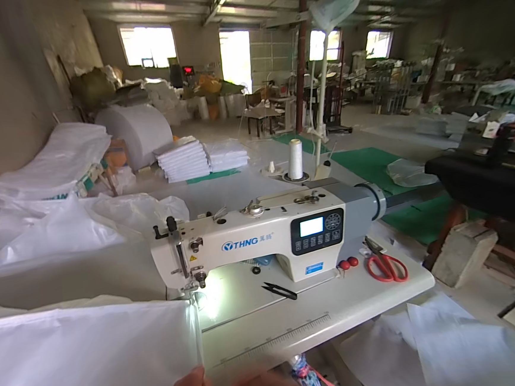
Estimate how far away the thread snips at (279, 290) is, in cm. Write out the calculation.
Endpoints: (262, 285), (297, 298)
Real size ≈ 10.1 cm
Apparent size = sqrt((297 - 262)^2 + (298 - 285)^2) = 37 px
Focal length ≈ 220 px
Distance = focal length * real size / apparent size = 220 * 10.1 / 37 = 60.1 cm
